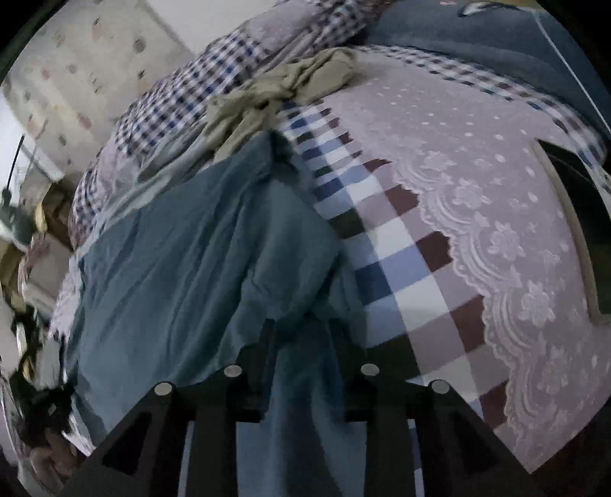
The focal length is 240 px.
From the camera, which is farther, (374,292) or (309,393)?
(374,292)

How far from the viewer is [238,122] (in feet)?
1.01

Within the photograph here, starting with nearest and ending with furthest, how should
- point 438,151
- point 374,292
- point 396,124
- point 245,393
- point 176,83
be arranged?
point 245,393 < point 374,292 < point 438,151 < point 396,124 < point 176,83

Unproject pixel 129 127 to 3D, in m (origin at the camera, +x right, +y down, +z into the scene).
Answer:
(-0.659, -0.529, 0.596)

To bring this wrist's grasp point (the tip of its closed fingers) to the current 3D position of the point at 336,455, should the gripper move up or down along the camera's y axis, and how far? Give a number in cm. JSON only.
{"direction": "down", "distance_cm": 5.3}

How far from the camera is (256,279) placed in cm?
14.4

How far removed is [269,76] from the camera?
414mm

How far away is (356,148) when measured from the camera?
0.722 ft

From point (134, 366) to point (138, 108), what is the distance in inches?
39.52

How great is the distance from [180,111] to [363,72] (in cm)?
62.2

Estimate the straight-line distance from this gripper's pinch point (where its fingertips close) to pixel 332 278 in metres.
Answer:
0.03

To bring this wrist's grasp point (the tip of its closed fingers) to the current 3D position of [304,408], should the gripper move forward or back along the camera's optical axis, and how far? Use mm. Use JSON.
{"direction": "back", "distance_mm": 28}

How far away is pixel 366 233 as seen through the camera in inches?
5.93

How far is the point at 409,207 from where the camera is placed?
14.2cm

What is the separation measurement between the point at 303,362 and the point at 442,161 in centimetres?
17.1

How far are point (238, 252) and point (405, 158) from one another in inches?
5.95

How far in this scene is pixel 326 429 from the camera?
0.303 feet

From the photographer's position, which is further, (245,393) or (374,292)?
(374,292)

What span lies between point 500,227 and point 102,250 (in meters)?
0.51

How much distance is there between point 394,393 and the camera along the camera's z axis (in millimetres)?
65

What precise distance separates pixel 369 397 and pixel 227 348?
0.09 meters

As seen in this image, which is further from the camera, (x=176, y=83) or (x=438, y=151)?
(x=176, y=83)

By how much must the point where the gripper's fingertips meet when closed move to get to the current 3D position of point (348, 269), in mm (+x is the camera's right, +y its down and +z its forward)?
(26, -34, 6)

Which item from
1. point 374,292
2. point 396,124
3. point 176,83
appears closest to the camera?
point 374,292

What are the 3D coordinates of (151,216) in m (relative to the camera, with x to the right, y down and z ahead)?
(-0.213, -0.069, 0.280)

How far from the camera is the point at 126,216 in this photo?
0.31 meters

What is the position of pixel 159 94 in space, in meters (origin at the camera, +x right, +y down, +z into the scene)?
(-0.535, -0.641, 0.580)
